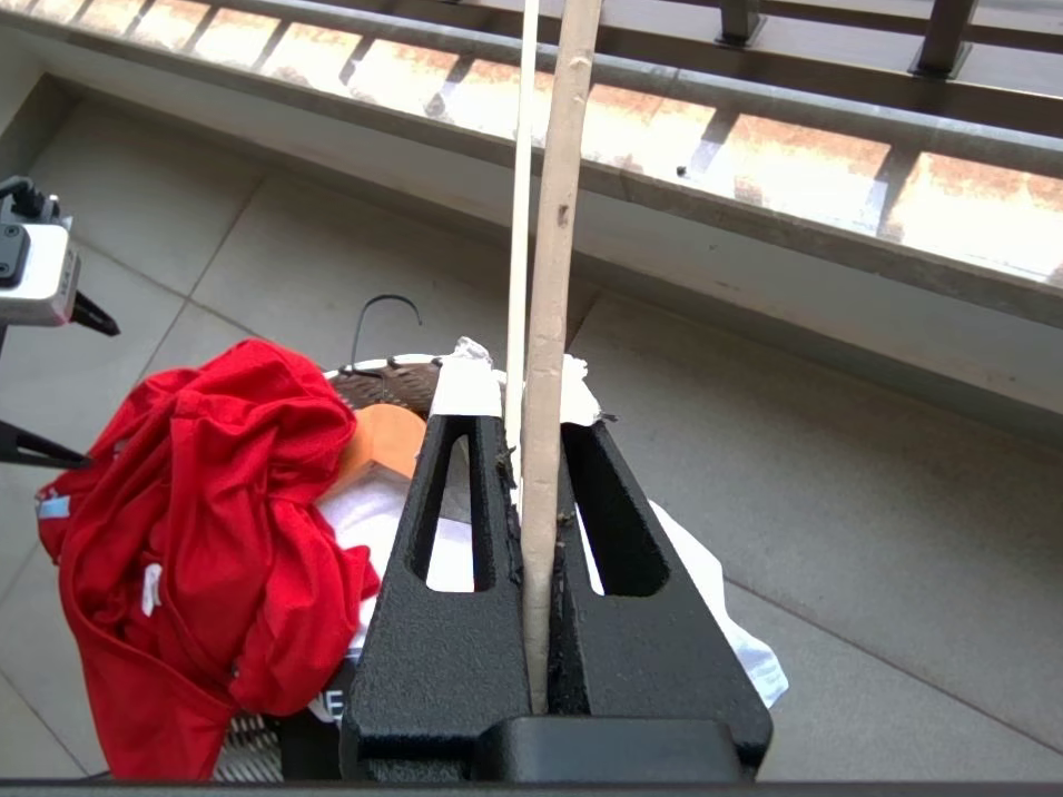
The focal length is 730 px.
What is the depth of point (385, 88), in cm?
69.7
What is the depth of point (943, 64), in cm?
42.9
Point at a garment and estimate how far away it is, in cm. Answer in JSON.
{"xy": [215, 587], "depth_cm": 44.2}
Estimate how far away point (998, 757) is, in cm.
57.5
